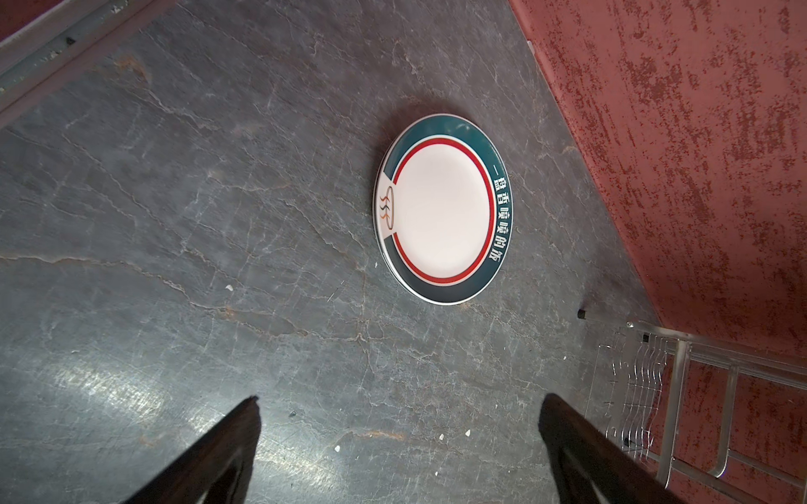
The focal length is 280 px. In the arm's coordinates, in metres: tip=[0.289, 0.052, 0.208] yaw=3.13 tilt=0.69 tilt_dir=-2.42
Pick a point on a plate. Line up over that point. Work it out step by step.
Plate: pixel (444, 198)
Spot straight below the gripper: (289, 303)
Gap right in the image ≈ 0.176 m
Gap up in the image ≈ 0.102 m
Image right, in the arm's axes = (cos(yaw), sin(yaw)) = (cos(3.13), sin(3.13)) = (-1.000, 0.012)
Image up, in the arm's axes = (-sin(yaw), cos(yaw)) = (-0.012, -1.000)
Move = gap right × image right + gap up × image up = 0.176 × (-1.000, 0.012) + 0.102 × (-0.012, -1.000) = (-0.177, -0.100) m
Target = tip + move = (0.289, 0.052) + (-0.177, -0.100) = (0.112, -0.048) m
Distance to move = √((-0.177)² + (-0.100)²) = 0.203 m
Lined up already (within 0.02 m)? 0.203 ≥ 0.02, so no
